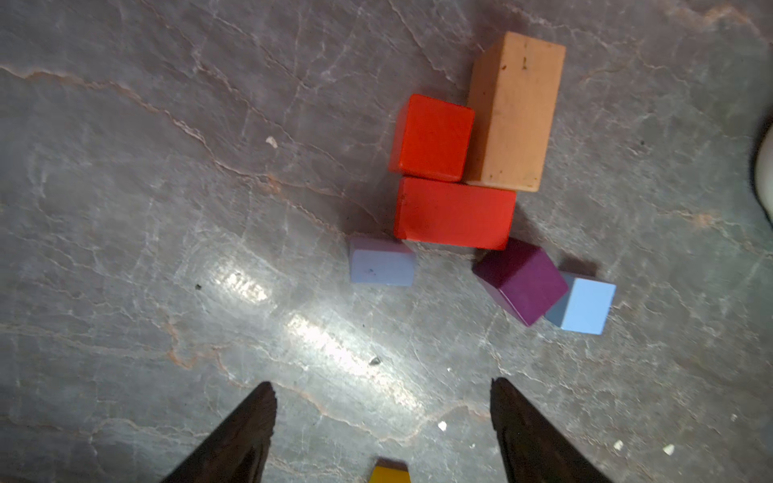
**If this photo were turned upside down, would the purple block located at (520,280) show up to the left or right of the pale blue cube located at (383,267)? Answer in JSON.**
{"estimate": "left"}

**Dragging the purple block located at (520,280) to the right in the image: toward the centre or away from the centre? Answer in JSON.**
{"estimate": "away from the centre"}

